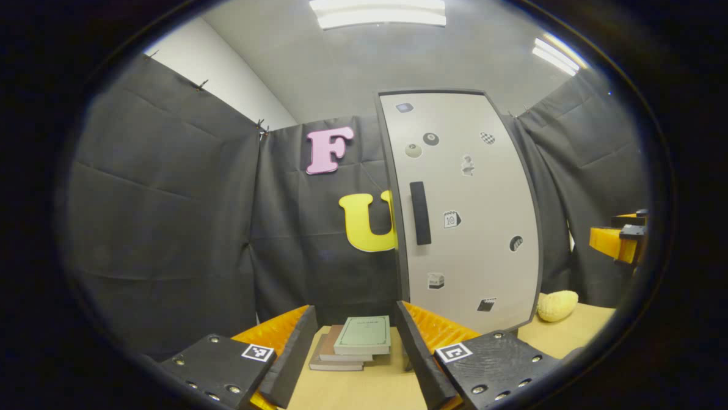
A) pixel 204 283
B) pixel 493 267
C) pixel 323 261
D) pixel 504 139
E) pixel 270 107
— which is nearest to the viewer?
pixel 493 267

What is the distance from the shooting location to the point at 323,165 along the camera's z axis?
1.075 metres

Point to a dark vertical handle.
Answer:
(419,213)

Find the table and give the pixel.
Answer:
[357,396]

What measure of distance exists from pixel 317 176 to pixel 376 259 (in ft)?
1.952

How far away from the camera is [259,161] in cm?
112.9

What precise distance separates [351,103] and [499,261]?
2.742 m

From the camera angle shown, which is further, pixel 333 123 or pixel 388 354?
pixel 333 123

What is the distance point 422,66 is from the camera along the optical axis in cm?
165.2

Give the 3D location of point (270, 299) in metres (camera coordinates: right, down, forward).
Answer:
(-0.507, 0.590, 0.865)

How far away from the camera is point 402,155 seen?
472mm

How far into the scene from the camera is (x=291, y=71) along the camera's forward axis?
165.6 centimetres

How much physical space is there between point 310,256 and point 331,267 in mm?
123

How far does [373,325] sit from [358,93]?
271.5 centimetres

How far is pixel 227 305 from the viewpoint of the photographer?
634 mm

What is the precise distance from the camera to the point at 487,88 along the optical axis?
5.915 ft

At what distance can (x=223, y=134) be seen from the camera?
2.749 feet

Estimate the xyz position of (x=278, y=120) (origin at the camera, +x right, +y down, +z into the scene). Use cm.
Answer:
(-105.8, -121.3, 207.7)

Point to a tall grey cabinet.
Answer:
(467, 218)

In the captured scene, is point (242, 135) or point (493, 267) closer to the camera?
point (493, 267)
